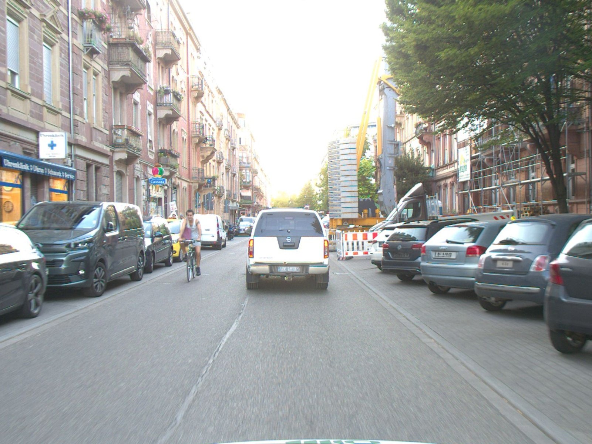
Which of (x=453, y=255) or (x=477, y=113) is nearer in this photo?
(x=453, y=255)

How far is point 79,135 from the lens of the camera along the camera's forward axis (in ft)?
72.1

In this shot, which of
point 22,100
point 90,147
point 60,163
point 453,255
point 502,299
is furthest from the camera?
point 90,147

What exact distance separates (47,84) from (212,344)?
15735 mm

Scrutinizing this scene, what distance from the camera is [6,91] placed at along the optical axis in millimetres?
16791

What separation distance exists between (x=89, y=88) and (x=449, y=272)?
1771 cm

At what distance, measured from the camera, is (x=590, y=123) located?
77.3 ft

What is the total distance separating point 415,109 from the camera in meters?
18.4

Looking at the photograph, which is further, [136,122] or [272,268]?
[136,122]

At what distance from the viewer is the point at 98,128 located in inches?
953

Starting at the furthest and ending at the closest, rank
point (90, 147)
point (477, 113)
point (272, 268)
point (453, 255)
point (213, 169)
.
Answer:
point (213, 169) > point (90, 147) > point (477, 113) > point (272, 268) > point (453, 255)

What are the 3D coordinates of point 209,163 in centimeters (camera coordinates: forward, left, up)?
(5902, 854, 553)

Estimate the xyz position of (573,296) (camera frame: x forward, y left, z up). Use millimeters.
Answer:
(6242, -2907, -740)

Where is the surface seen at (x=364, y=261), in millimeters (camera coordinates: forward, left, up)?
(21950, -2509, -1366)

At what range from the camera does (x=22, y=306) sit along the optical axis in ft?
28.9

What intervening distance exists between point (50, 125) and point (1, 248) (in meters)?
12.3

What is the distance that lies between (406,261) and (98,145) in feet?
49.5

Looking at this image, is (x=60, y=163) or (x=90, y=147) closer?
(x=60, y=163)

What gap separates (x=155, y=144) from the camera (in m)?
35.2

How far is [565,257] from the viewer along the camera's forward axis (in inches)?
254

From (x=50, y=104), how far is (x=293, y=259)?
11845 mm

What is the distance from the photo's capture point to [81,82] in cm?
2244

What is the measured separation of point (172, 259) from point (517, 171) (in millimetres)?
20138
